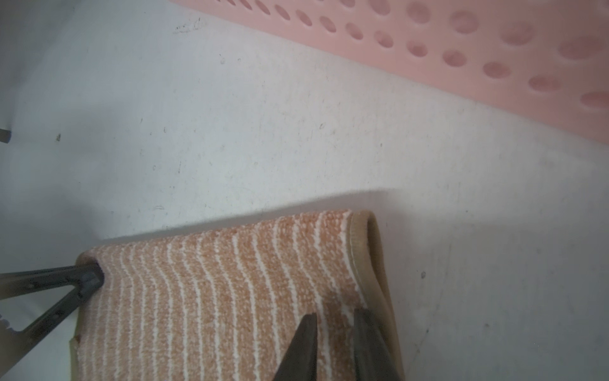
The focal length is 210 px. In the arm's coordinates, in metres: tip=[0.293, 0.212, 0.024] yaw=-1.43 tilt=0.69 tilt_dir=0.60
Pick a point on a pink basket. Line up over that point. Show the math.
Pink basket: pixel (517, 54)
Spot straight below the gripper: (320, 317)
Error right in the image ≈ 0.069 m
Error up in the image ≈ 0.085 m
Image right, in the arm's axes = (cos(yaw), sin(yaw)) = (cos(-1.43), sin(-1.43)) = (0.140, -0.990)
Image up, in the arm's axes = (-sin(yaw), cos(yaw)) = (0.990, 0.140)
Move = error right × image right + error up × image up = 0.069 × (0.140, -0.990) + 0.085 × (0.990, 0.140) = (0.094, -0.056) m
New position = tip + move = (0.293, 0.212) + (0.094, -0.056) = (0.387, 0.156) m
Distance to move = √(0.094² + (-0.056)²) = 0.109 m
Lined up already (within 0.02 m)? 0.109 ≥ 0.02, so no
